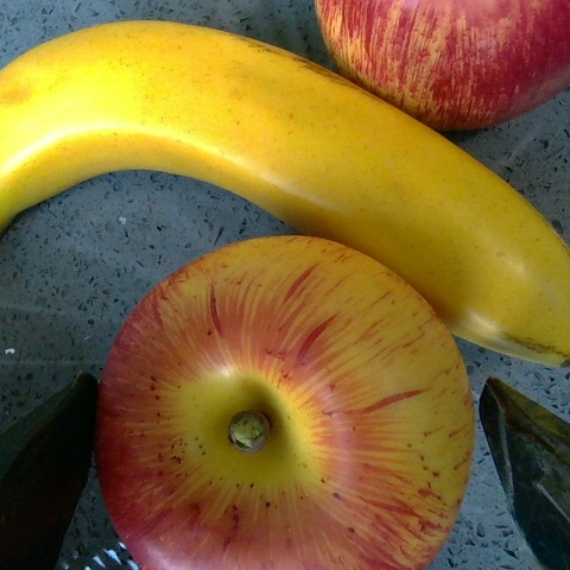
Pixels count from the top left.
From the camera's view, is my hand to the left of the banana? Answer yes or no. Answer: no
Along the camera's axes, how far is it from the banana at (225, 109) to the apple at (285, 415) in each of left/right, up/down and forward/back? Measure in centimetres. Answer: right: 1.1 cm, then down: 6.3 cm, then back: 3.8 cm
